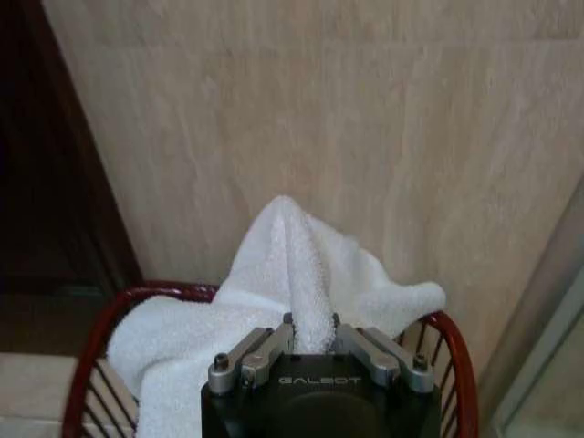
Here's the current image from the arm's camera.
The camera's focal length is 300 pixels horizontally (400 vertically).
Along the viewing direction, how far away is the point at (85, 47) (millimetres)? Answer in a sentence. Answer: Along the camera's viewing axis, the point at (85, 47) is 253 mm out.
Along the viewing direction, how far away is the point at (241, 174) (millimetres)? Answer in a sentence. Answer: Along the camera's viewing axis, the point at (241, 174) is 295 mm out.
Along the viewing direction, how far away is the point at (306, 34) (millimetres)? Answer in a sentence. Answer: Along the camera's viewing axis, the point at (306, 34) is 233 mm out.
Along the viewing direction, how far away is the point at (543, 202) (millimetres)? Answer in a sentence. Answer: Along the camera's viewing axis, the point at (543, 202) is 283 mm out.
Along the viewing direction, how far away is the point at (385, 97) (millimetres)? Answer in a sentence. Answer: Along the camera's viewing axis, the point at (385, 97) is 250 mm out.
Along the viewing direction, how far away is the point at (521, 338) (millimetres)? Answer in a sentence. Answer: Along the camera's viewing axis, the point at (521, 338) is 347 mm out.
